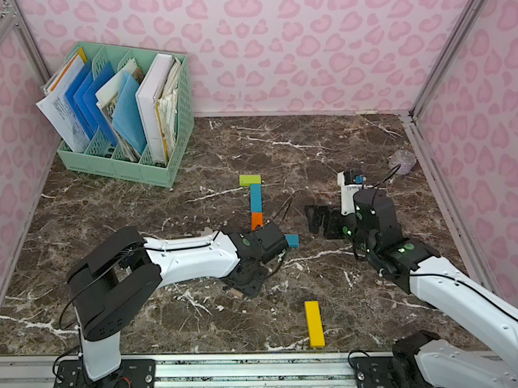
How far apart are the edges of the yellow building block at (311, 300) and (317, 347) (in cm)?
9.3
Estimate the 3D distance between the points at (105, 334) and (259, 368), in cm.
43.1
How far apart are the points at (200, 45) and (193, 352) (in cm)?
79.1
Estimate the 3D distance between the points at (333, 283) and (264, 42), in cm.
67.4
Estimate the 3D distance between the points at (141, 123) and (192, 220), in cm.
29.3
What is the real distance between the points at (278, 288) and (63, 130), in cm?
68.8
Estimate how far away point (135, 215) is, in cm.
100.1
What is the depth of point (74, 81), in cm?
101.3
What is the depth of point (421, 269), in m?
0.570
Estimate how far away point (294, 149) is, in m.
1.147
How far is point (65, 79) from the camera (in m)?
0.983
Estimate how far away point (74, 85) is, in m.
1.006
